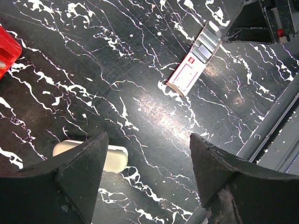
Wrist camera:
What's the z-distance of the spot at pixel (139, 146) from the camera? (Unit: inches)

Approximately 12.2 inches

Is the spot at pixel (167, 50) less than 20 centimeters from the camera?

No

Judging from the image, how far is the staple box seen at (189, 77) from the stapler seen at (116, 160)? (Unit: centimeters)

Approximately 18.1 centimeters

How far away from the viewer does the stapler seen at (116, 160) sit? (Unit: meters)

Approximately 0.250 meters

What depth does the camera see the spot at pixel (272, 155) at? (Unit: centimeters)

Approximately 35.6 centimeters

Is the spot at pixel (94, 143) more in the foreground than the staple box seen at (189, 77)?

Yes

